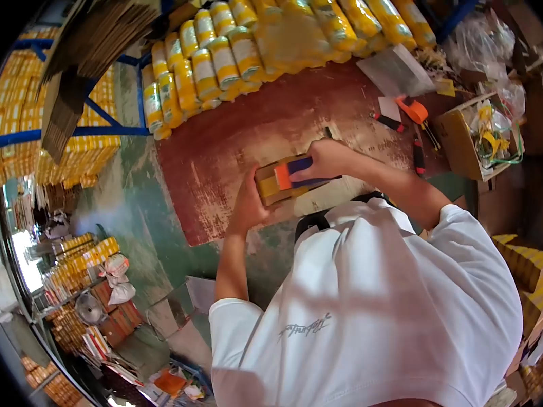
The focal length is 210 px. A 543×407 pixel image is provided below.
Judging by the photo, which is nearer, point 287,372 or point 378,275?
point 287,372

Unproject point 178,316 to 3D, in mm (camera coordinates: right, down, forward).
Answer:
(-933, 1086, 1671)

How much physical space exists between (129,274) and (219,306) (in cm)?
322.2

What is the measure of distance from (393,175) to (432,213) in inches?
4.79

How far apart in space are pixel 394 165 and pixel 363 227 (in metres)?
0.465

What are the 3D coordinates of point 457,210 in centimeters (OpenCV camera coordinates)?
(33.1, 1.0, 26.0)

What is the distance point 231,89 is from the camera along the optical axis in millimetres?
737

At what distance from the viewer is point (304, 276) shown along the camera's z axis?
33.8 centimetres

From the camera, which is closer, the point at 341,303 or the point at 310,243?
the point at 341,303

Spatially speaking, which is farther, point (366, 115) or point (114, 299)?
point (114, 299)

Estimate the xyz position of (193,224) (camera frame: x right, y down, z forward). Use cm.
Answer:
(-41.0, 10.9, 102.8)

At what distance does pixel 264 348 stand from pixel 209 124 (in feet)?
2.954

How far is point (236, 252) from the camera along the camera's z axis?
49.1 cm

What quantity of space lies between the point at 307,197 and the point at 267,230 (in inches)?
38.61

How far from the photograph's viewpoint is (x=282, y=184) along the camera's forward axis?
479 mm

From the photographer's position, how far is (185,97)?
69.6 cm

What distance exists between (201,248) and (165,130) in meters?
1.258

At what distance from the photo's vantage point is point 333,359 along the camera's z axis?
168mm

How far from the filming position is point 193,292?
6.645 ft

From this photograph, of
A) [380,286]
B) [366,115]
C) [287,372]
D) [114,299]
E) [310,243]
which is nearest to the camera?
[287,372]

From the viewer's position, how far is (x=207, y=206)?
973 millimetres

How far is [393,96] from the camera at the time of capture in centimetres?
62.6

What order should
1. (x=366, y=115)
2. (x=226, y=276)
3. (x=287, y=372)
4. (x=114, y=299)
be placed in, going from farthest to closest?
(x=114, y=299) → (x=366, y=115) → (x=226, y=276) → (x=287, y=372)
